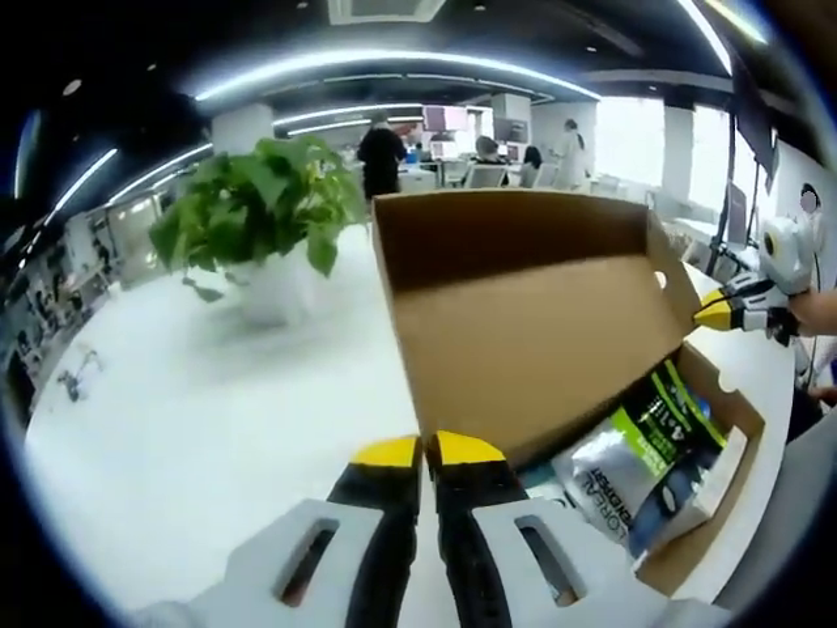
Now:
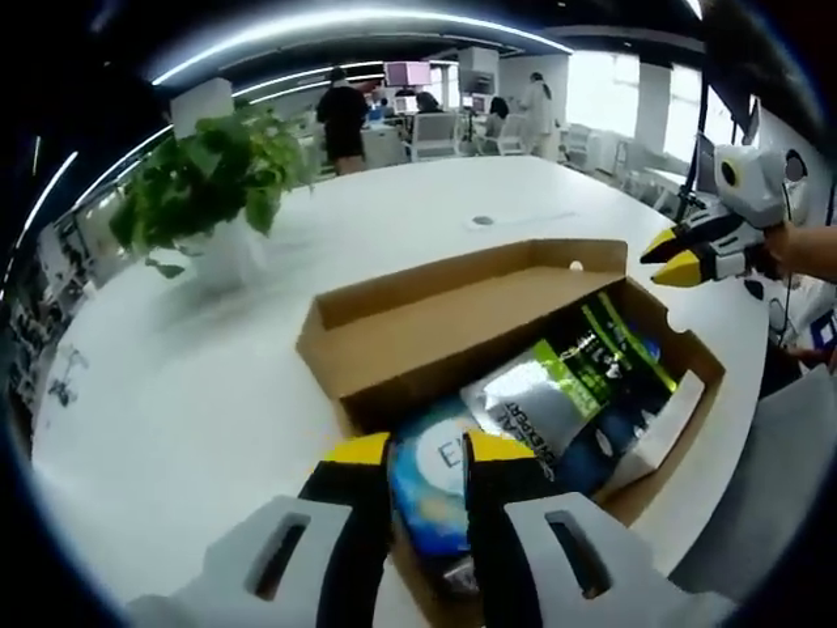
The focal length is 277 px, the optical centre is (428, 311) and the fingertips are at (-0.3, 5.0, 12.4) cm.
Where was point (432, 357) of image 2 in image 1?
[522, 422]
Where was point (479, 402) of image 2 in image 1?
[567, 470]
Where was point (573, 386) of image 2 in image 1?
[645, 450]
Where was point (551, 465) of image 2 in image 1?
[627, 523]
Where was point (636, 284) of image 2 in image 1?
[692, 349]
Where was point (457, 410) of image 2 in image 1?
[546, 476]
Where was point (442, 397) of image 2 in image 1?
[534, 465]
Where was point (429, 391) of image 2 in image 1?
[522, 460]
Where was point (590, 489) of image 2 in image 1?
[653, 541]
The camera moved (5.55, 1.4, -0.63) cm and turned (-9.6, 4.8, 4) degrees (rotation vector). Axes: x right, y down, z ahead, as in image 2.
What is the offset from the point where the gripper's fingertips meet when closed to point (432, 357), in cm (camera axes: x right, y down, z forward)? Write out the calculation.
Same point in image 1: (522, 422)
Lens distortion: too large to triangulate
Depth ≈ 17.5 cm
Right of the camera = (x - centre x) * depth / focal length = (432 - 428) * 17.5 / 277 = 0.3 cm
Down from the camera = (y - centre y) * depth / focal length = (357 - 311) * 17.5 / 277 = 2.9 cm
From the fingertips = (right, down, depth) - fingertips = (0.3, 2.9, 17.5) - (-0.3, 5.0, 12.4) = (0.6, -2.1, 5.1) cm
Between the fingers? no
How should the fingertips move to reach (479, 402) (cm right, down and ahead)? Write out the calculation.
Same point in image 1: (567, 470)
Lens distortion: too large to triangulate
Depth ≈ 18.5 cm
Right of the camera ≈ 3.5 cm
Down from the camera ≈ 6.4 cm
From the fingertips = (right, down, depth) - fingertips = (3.5, 6.4, 18.5) - (-0.3, 5.0, 12.4) = (3.8, 1.4, 6.1) cm
Between the fingers? no
